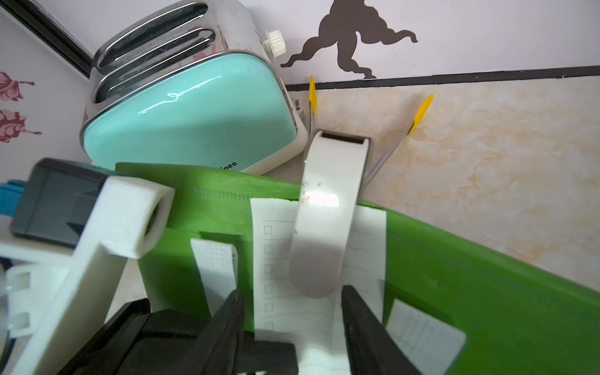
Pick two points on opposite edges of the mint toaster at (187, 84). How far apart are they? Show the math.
Real size ≈ 24.5 cm
Endpoints: (90, 81), (285, 88)
Size in the image = sqrt((285 - 90)^2 + (88 - 81)^2) = 195 px
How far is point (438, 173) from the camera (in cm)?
32.0
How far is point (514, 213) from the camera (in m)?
0.28
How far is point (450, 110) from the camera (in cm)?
35.8
